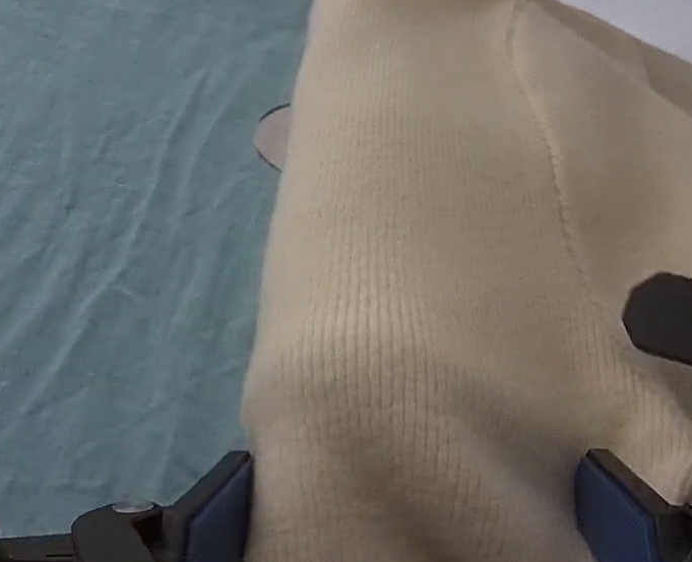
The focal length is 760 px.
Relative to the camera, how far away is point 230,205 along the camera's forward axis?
0.222 metres

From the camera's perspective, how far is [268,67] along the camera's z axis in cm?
26.5

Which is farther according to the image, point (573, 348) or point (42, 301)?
point (42, 301)

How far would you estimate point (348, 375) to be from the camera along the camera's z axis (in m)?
0.134

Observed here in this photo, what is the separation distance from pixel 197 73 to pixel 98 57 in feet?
0.116

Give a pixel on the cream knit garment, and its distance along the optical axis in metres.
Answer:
(415, 268), 0.151 metres

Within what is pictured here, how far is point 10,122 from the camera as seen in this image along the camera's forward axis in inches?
8.53

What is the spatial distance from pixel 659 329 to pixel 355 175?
73 millimetres

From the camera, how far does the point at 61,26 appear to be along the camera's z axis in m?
0.248

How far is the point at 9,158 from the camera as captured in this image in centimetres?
20.8

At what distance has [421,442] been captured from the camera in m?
0.130

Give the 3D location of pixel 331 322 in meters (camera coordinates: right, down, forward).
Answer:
(-0.003, 0.008, 0.140)

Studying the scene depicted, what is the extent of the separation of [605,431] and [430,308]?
0.041 m

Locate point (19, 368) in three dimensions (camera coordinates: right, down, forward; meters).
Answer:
(-0.080, 0.021, 0.173)

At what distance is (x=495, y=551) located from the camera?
0.123 m

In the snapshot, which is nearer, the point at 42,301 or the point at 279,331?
the point at 279,331
